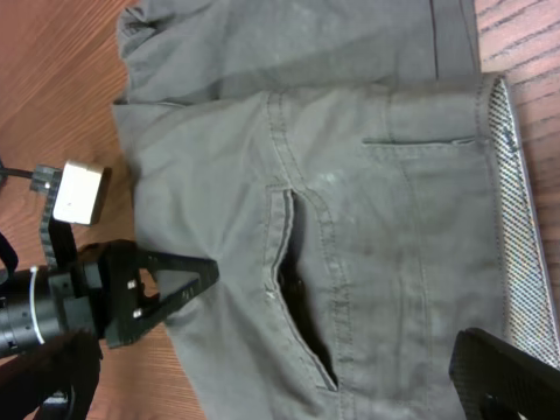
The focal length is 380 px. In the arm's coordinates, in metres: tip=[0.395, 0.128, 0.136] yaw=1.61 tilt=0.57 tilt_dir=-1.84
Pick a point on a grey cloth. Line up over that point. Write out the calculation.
Grey cloth: at (316, 184)
Where the gripper would land: (407, 218)
Error right in the image ≈ -0.054 m
Error up in the image ≈ 0.013 m
Image right, in the arm's axes = (cos(yaw), sin(yaw)) = (cos(1.61), sin(1.61)) = (-0.039, 0.999)
Image up, in the arm's axes = (-sin(yaw), cos(yaw)) = (-0.999, -0.039)
Move = error right × image right + error up × image up = -0.054 × (-0.039, 0.999) + 0.013 × (-0.999, -0.039) = (-0.011, -0.054) m
Goal = tip + move = (0.395, 0.128) + (-0.011, -0.054) = (0.384, 0.074) m
Distance to move = √((-0.011)² + (-0.054)²) = 0.055 m
Already lined up (within 0.02 m)? 0.055 ≥ 0.02, so no
